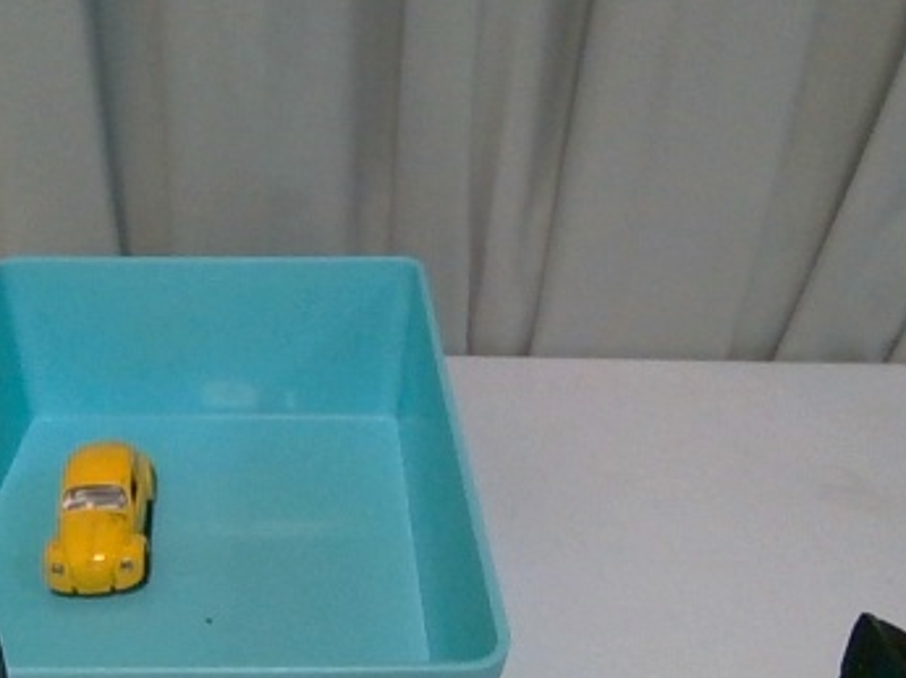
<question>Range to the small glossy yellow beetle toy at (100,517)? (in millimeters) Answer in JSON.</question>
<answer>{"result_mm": 475}</answer>
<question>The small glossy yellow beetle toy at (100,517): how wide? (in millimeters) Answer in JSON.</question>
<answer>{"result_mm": 43}</answer>
